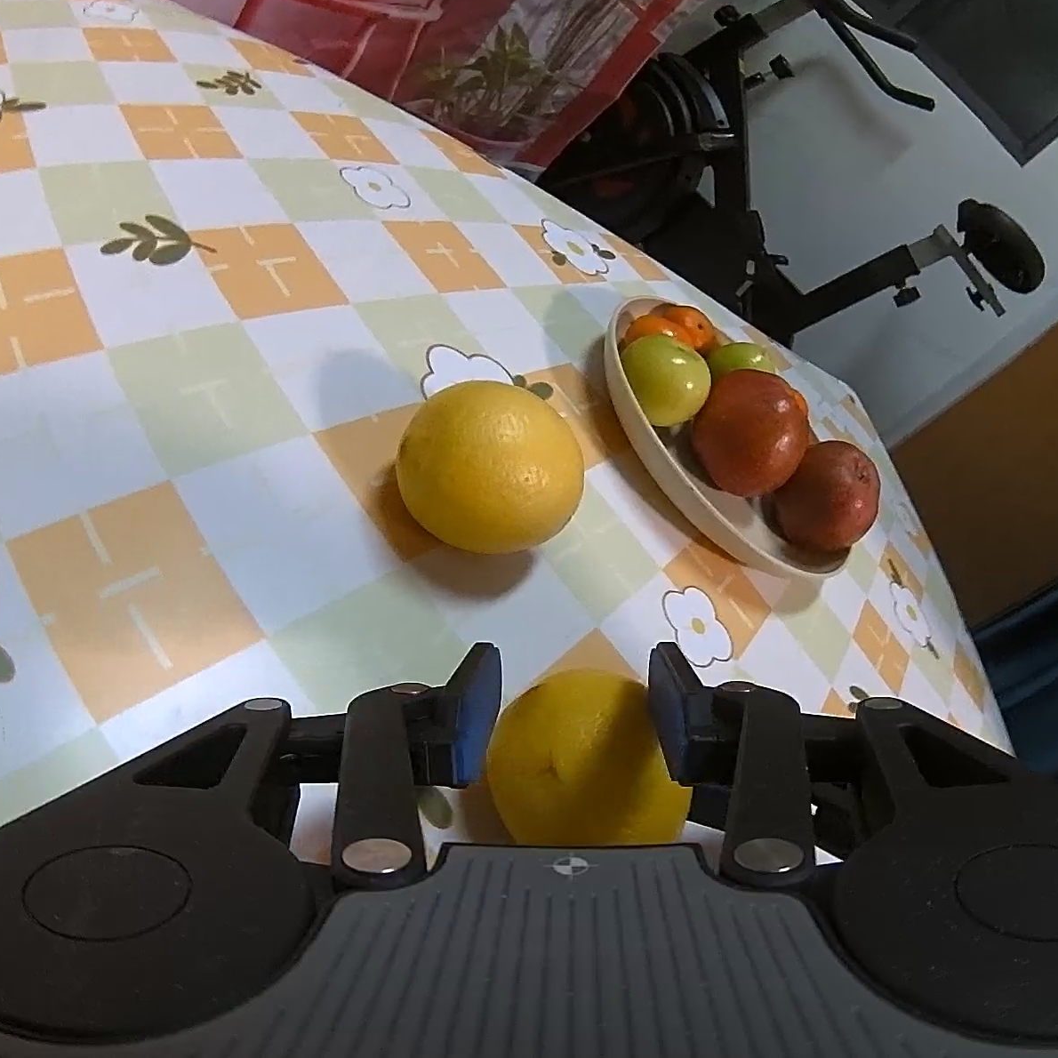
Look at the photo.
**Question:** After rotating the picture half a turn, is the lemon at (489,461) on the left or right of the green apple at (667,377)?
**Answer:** Right.

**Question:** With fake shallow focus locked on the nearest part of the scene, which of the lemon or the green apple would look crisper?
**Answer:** The lemon.

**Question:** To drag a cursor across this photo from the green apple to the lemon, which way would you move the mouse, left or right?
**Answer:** Left.

